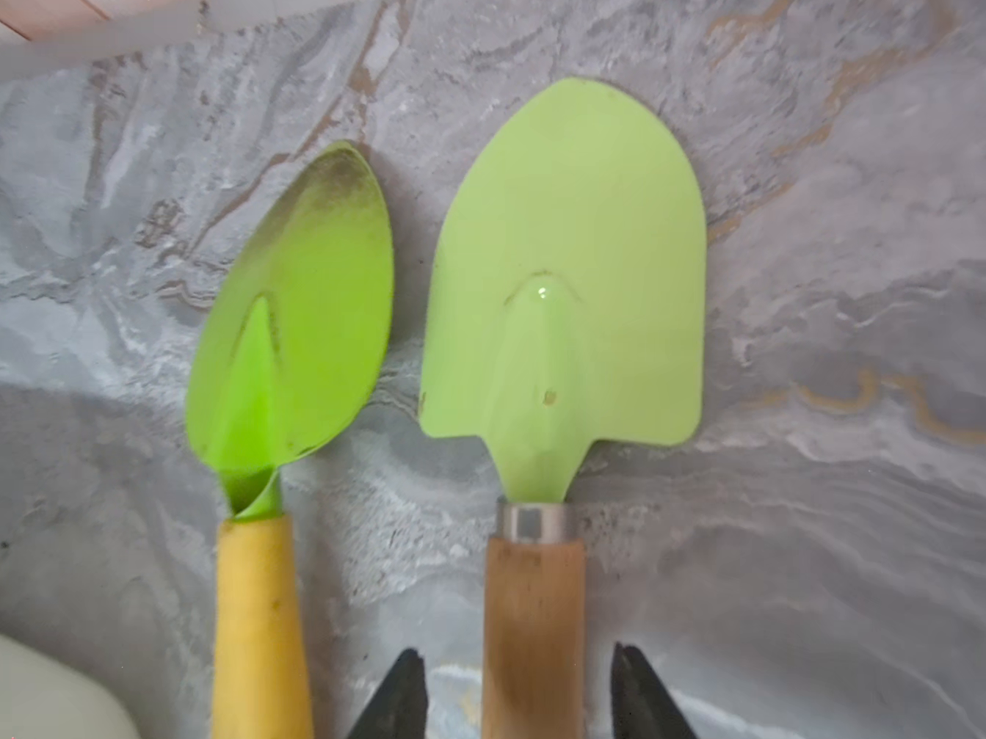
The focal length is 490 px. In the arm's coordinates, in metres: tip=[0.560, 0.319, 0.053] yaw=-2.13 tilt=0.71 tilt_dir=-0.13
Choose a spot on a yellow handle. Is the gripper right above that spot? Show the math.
Yellow handle: at (261, 734)
Going straight down, the gripper lands at: (531, 673)
Offset right in the image ≈ -0.064 m
Offset up in the image ≈ -0.020 m
Image right, in the arm's axes = (cos(yaw), sin(yaw)) = (cos(-2.13), sin(-2.13)) = (-0.531, -0.848)
Image up, in the arm's axes = (-sin(yaw), cos(yaw)) = (0.848, -0.531)
Move = offset right × image right + offset up × image up = -0.064 × (-0.531, -0.848) + (-0.020) × (0.848, -0.531) = (0.017, 0.065) m
Goal = tip + move = (0.560, 0.319) + (0.017, 0.065) = (0.577, 0.384) m
Distance to move = √(0.017² + 0.065²) = 0.067 m
Lined up (within 0.02 m)? 0.067 ≥ 0.02, so no
